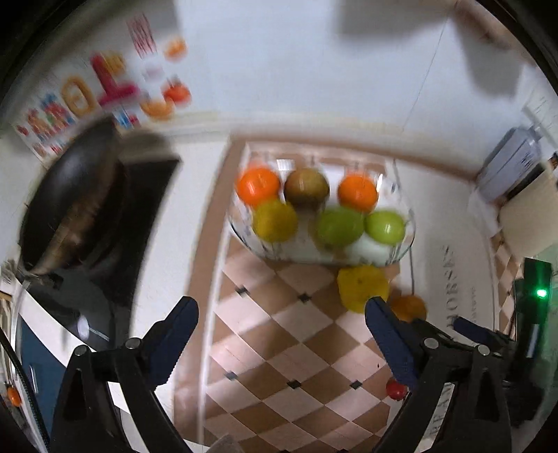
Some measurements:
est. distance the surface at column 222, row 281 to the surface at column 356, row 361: 217 millimeters
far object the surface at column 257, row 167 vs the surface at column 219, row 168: the surface at column 219, row 168
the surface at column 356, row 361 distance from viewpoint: 239 millimeters
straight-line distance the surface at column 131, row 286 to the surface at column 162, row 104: 355 millimeters
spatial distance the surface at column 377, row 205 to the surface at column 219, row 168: 284 millimeters
